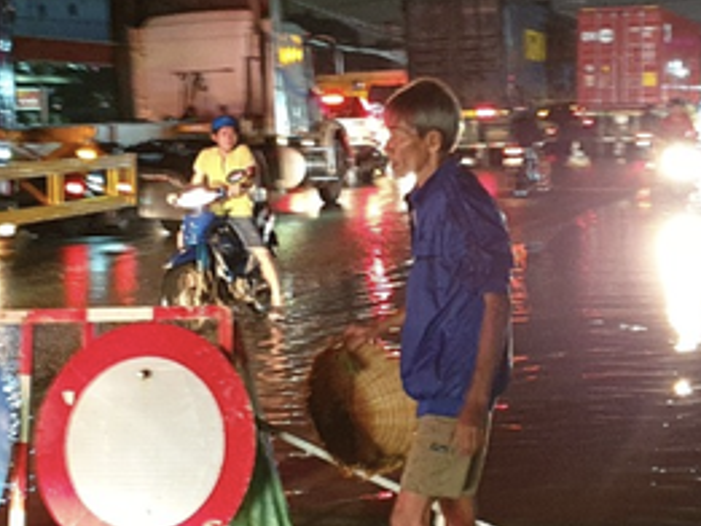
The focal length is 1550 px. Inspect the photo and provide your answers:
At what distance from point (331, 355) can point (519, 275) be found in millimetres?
11430

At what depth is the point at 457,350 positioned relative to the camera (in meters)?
4.75

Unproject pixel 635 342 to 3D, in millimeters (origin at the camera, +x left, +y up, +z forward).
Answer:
(-2135, -600, 11867)

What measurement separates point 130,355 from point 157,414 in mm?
223

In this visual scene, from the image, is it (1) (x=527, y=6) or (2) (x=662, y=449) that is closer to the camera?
(2) (x=662, y=449)

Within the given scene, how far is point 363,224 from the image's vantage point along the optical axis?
25470 mm

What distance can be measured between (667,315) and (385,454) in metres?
8.19

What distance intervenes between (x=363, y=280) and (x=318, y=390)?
11033 millimetres

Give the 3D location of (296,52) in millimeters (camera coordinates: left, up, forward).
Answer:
(897, 3479, 25858)

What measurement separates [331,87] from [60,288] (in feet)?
96.7

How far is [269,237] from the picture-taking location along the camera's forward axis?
13842 mm

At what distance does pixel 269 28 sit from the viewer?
79.9 ft

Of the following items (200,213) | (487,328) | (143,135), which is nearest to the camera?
(487,328)

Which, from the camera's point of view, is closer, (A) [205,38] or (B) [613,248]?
(B) [613,248]

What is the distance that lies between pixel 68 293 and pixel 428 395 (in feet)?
37.0

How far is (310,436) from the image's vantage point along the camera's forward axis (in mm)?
8714

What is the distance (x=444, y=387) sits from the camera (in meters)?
4.76

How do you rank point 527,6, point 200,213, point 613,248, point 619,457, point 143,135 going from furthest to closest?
point 527,6, point 143,135, point 613,248, point 200,213, point 619,457

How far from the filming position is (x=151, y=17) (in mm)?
24886

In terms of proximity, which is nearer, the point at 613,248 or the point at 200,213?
the point at 200,213

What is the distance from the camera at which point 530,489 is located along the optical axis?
7.39 metres

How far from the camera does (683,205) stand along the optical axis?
94.7ft

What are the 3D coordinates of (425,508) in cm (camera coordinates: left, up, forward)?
(-24, -78, 491)
